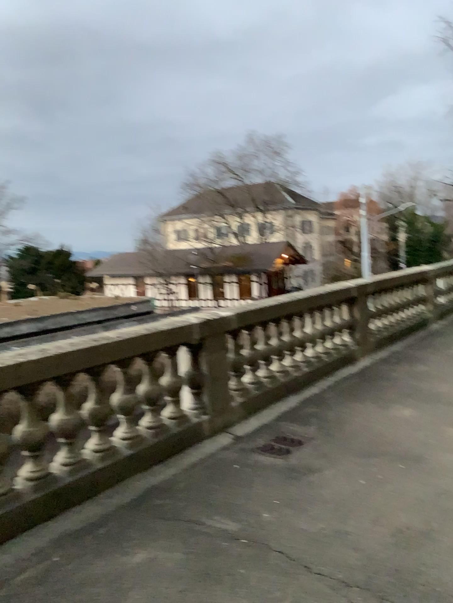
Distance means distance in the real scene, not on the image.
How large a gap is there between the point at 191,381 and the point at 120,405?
793 mm

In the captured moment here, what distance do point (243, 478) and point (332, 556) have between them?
1146 mm

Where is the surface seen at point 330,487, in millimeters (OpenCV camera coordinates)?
(698, 1285, 3324)

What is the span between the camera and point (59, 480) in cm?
330

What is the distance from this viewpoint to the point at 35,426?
3.16m

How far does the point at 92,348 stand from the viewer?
3.41m

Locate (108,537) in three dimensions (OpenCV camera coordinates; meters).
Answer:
(-0.69, 1.44, 2.96)

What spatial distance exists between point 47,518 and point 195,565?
3.74 ft

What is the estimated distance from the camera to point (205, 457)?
4.08 m

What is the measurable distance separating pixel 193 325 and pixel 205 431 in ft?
3.19

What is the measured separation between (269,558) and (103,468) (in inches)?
56.5

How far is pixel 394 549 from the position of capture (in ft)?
8.41

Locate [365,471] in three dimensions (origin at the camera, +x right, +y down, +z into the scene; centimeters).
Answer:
(99, 125, 353)

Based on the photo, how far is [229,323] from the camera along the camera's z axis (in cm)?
457

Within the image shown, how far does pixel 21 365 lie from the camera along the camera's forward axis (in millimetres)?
3035

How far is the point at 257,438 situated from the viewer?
4.46 meters

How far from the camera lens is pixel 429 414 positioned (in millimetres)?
4590
